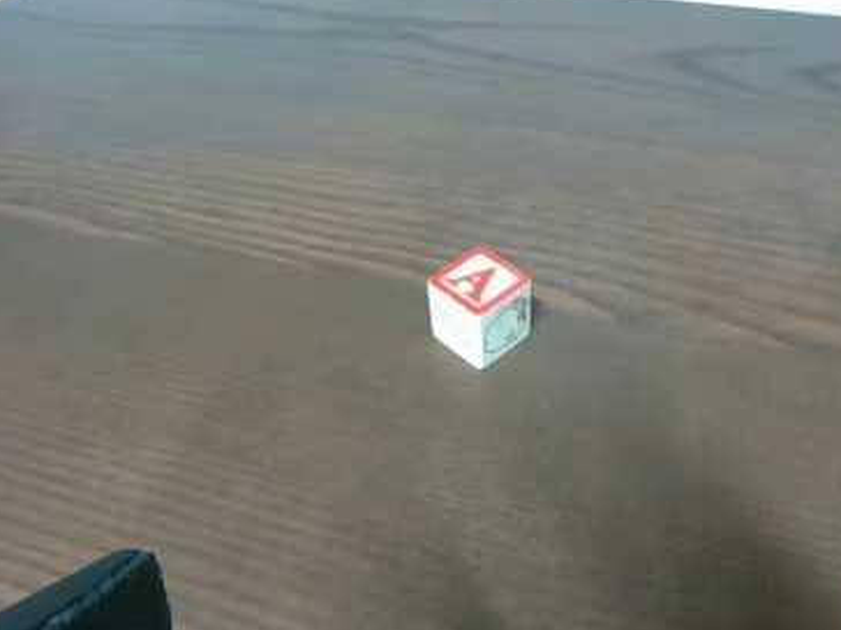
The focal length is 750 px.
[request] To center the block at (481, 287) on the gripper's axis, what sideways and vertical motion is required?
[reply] It's 0.009m left and 0.041m down.
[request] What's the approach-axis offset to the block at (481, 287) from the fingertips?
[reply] Something like 0.195m.
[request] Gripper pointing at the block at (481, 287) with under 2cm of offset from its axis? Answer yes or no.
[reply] no
